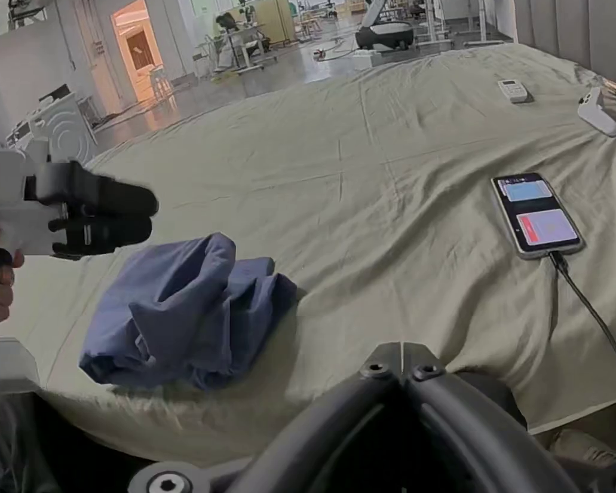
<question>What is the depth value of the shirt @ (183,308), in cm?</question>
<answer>29.9cm</answer>
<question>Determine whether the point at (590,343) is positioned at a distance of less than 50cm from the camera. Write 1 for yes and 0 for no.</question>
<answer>1</answer>
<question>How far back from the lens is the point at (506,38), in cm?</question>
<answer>285.9cm</answer>
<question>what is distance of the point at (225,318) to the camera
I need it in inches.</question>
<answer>12.2in</answer>
